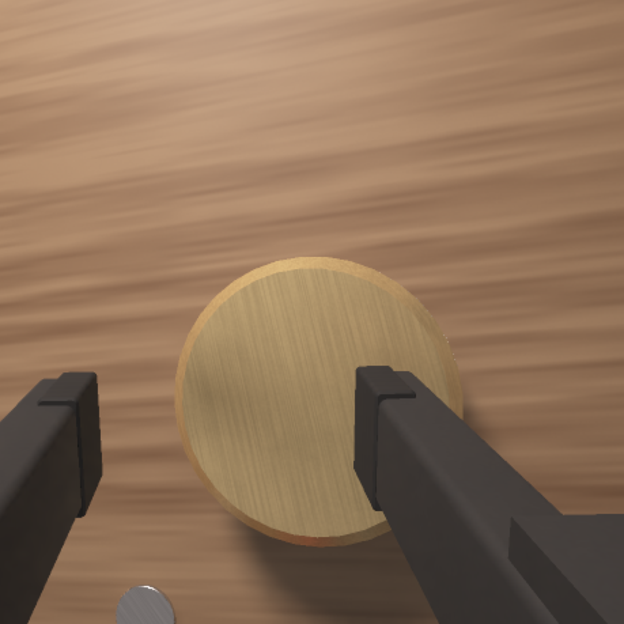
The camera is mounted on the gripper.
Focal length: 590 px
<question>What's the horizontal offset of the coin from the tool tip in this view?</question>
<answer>2.9 cm left</answer>
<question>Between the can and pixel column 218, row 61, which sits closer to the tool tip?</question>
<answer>The can</answer>
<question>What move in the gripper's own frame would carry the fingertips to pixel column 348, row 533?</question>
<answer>3.4 cm right, 4.2 cm down, 2.2 cm forward</answer>
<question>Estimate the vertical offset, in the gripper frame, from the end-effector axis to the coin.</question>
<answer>9.5 cm down</answer>
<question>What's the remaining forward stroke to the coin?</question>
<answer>6.2 cm</answer>
